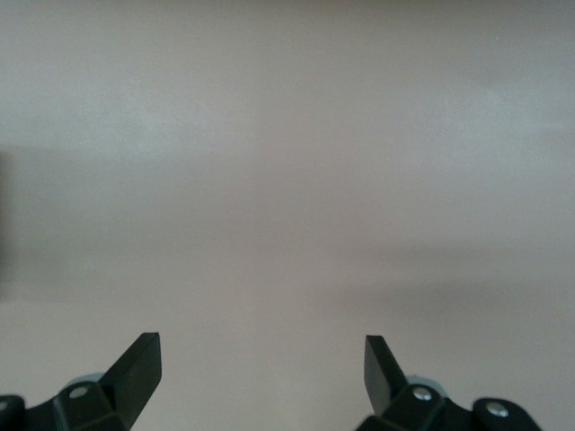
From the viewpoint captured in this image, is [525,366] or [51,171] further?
[525,366]

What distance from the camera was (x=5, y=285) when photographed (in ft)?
1.809

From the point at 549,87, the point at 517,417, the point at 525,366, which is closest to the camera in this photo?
the point at 517,417

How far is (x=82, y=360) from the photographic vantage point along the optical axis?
0.566 m

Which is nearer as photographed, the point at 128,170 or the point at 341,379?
the point at 128,170

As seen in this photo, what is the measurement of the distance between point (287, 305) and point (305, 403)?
17.3cm

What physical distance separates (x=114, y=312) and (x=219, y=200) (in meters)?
0.250

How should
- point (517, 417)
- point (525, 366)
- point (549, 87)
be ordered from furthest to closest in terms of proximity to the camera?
point (525, 366)
point (549, 87)
point (517, 417)

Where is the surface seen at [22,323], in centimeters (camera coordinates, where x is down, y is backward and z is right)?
(17.3, -55.9, -43.3)

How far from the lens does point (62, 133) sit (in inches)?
20.67

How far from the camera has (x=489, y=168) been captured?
0.534 m

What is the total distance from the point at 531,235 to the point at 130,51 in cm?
67.9

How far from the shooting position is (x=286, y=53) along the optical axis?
1.686 ft

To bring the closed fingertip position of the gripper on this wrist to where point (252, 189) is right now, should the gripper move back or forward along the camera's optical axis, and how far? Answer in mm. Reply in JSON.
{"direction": "forward", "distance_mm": 373}

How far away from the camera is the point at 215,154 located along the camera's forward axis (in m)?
0.530

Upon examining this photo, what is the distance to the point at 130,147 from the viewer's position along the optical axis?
528mm

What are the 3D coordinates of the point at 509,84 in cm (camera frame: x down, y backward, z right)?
(-20.0, -52.0, 33.3)

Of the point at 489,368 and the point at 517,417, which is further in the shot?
the point at 489,368

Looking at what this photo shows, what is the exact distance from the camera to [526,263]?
0.551 meters

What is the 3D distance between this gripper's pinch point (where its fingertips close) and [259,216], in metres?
0.384

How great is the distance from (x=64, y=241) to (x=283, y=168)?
36.4 cm

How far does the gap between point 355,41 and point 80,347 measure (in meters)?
0.649

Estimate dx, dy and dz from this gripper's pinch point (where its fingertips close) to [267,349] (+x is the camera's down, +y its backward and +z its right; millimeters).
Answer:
(157, -402, -26)

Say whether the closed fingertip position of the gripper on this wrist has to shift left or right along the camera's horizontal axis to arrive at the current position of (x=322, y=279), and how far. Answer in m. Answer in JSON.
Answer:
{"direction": "right", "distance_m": 0.062}

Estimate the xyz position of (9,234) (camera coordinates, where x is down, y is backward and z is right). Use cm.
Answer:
(2.8, -54.2, -44.2)

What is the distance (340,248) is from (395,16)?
14.00 inches

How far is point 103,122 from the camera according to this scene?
0.524 meters
